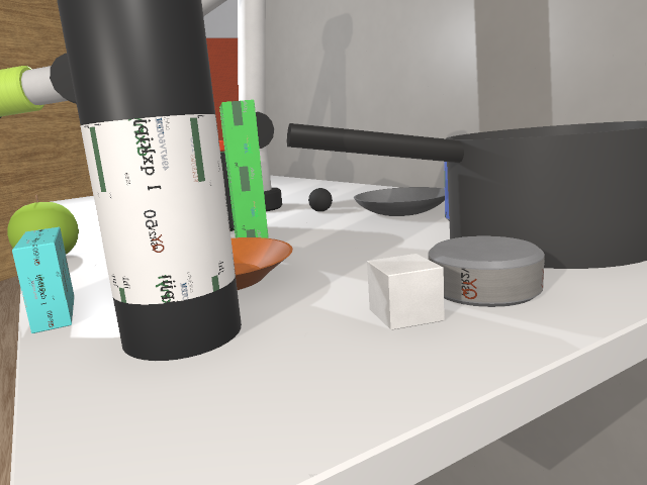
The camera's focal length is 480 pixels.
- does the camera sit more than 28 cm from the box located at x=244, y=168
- yes
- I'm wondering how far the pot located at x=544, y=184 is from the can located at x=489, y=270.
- 12.0 cm
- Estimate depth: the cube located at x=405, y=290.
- 32.8 cm
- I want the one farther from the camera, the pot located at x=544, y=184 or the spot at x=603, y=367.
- the pot located at x=544, y=184
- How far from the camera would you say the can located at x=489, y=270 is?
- 35.0 cm
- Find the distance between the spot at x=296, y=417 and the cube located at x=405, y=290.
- 12.6 cm
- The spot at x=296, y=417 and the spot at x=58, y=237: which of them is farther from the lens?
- the spot at x=58, y=237
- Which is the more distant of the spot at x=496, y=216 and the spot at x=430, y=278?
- the spot at x=496, y=216
